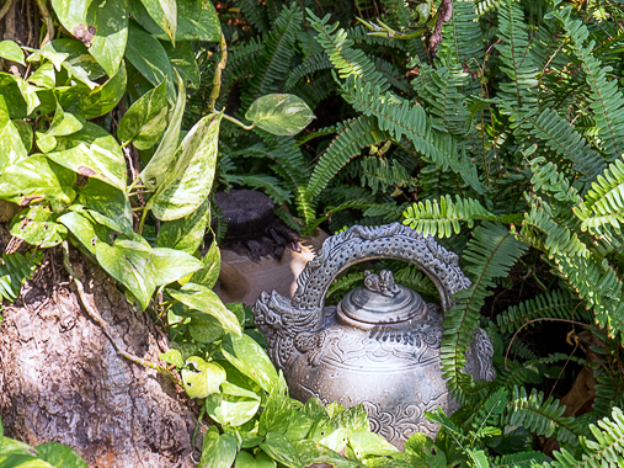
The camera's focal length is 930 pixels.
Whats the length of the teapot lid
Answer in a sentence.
Judging from the image, the teapot lid is about 0.100 m long.
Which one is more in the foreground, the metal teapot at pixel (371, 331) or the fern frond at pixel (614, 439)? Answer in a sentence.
Comparing the metal teapot at pixel (371, 331) with the fern frond at pixel (614, 439), the nearer to the camera is the fern frond.
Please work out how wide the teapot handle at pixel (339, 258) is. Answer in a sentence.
The physical width of the teapot handle at pixel (339, 258) comes out to 0.238 m.
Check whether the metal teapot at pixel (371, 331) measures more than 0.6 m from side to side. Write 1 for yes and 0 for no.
0
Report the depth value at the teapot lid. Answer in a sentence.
The depth of the teapot lid is 1.142 m.
